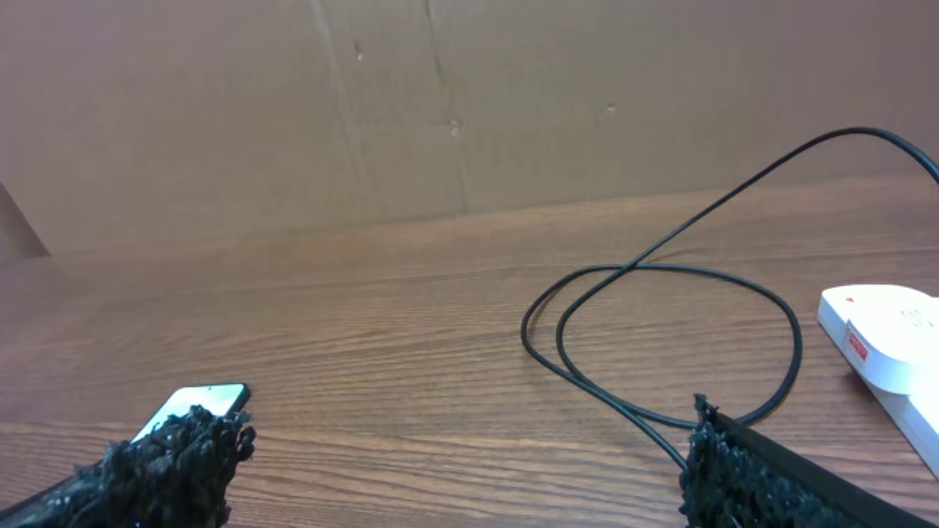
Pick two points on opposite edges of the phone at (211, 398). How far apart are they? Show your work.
Physical size ≈ 8.2 cm
Opposite edges: (151, 417), (247, 388)
Apparent size = √((247 - 151)² + (417 - 388)²) = 100 px
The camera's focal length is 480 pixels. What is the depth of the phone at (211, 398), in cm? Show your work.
Distance from the camera = focal length · physical size / apparent size = 480 · 8.2 / 100 = 39.4 cm
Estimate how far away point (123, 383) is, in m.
0.457
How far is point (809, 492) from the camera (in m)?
0.065
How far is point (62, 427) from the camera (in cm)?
41.5
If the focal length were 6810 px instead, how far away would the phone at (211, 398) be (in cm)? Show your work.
Distance from the camera = focal length · physical size / apparent size = 6810 · 8.2 / 100 = 558.4 cm
